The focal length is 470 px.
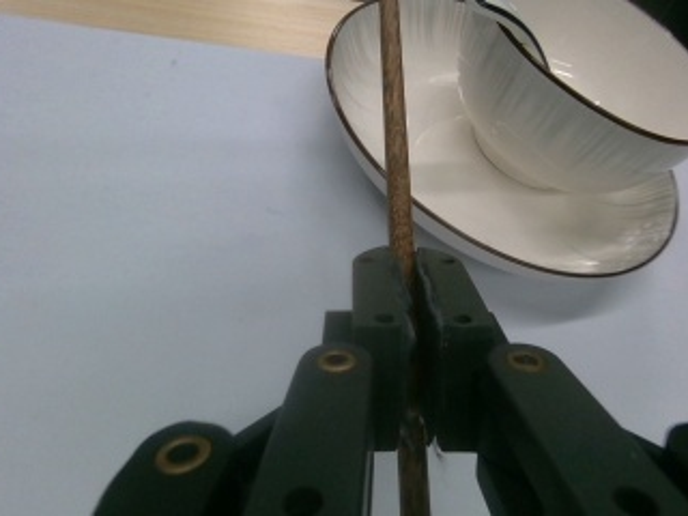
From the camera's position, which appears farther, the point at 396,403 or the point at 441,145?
the point at 441,145

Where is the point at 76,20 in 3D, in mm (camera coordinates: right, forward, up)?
(-141, 249, 125)

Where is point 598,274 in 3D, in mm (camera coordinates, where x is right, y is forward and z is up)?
(99, 177, -6)

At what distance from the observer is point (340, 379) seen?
0.067 metres

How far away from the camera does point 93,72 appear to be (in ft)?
0.665

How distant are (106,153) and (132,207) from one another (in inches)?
1.09

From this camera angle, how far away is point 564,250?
208 mm

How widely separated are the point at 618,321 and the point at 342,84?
0.537 ft

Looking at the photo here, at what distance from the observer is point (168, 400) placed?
0.142m

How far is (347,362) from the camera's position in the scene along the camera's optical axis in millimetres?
72

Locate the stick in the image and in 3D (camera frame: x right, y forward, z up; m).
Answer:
(396,130), at (0.015, 0.131, 0.036)

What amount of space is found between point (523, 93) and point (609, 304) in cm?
10.8

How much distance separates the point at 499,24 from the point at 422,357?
13.5 centimetres

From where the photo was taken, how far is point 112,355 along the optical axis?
0.474 ft

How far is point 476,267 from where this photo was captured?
0.661 feet

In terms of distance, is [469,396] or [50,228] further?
[50,228]

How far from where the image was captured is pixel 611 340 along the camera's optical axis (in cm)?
20.0

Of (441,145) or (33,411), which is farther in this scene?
(441,145)
